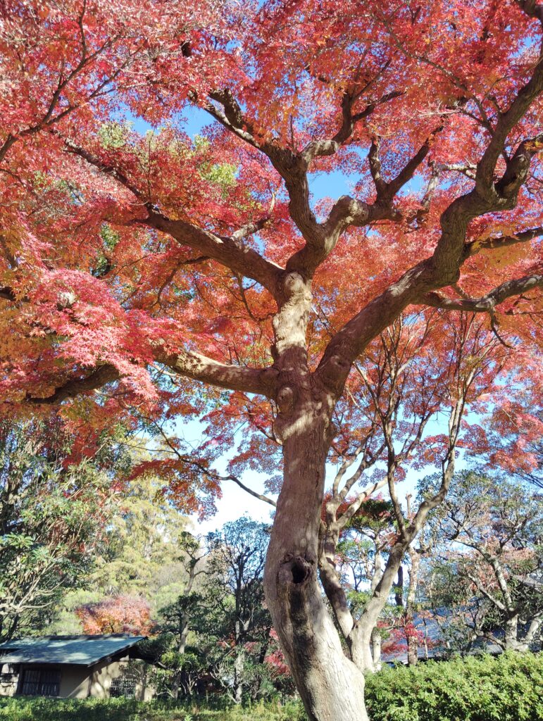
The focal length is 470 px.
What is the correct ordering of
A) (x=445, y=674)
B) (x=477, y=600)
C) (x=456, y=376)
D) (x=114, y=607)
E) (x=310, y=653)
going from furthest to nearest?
(x=114, y=607) → (x=477, y=600) → (x=456, y=376) → (x=445, y=674) → (x=310, y=653)

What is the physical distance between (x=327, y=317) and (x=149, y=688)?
15.1 metres

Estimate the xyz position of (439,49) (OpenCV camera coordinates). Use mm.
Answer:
(1524, -2826, 4270)

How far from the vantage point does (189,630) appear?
14.6m

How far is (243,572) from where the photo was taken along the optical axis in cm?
1332

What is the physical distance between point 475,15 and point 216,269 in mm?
3952

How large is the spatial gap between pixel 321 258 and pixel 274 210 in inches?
75.7

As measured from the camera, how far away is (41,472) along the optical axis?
1056 centimetres

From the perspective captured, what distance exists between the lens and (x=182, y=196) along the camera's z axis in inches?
212

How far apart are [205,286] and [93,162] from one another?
264cm

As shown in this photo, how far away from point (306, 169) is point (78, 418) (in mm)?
4908

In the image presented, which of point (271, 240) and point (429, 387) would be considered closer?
point (271, 240)

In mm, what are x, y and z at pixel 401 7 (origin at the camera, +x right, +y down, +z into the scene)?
(1129, -3061, 4070)

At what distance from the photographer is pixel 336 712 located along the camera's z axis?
2.62 metres

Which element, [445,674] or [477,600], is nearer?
[445,674]

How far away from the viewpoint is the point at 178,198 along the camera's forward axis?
5367 mm

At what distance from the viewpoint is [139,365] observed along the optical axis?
162 inches

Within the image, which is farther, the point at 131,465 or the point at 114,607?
the point at 114,607

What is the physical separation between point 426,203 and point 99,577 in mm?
22576

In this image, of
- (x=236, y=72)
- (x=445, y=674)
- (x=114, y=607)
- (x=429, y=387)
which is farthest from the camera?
(x=114, y=607)

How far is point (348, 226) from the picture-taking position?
4.93 metres

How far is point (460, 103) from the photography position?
4.72 m

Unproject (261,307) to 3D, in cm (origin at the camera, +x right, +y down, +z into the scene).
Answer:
(-14, -77, 679)
